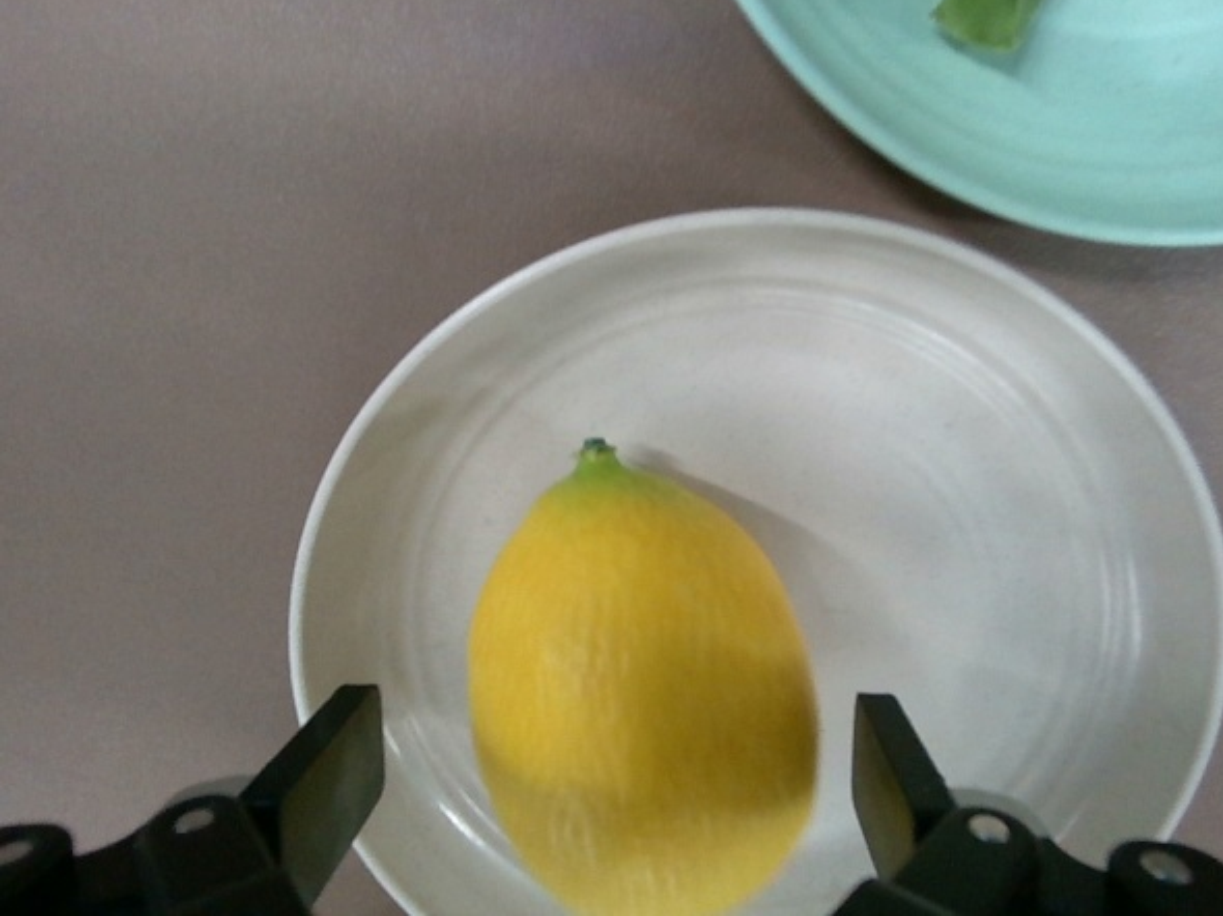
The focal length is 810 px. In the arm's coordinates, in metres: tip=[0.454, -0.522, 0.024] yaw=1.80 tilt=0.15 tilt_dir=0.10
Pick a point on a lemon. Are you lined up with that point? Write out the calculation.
Lemon: at (645, 689)
Going straight down, the gripper lands at: (619, 731)
Offset right in the picture: about 0.008 m
Offset up in the picture: about 0.024 m
Picture right, in the arm's axes = (cos(yaw), sin(yaw)) = (cos(1.80), sin(1.80)) = (-0.227, 0.974)
Picture up, in the arm's axes = (-sin(yaw), cos(yaw)) = (-0.974, -0.227)
Move = offset right * picture right + offset up * picture up = 0.008 * (-0.227, 0.974) + 0.024 * (-0.974, -0.227) = (-0.025, 0.002) m
Target = tip + move = (0.454, -0.522) + (-0.025, 0.002) = (0.429, -0.520) m
Distance to move = sqrt((-0.025)^2 + 0.002^2) = 0.025 m
Lined up (within 0.02 m)? 0.025 >= 0.02, so no
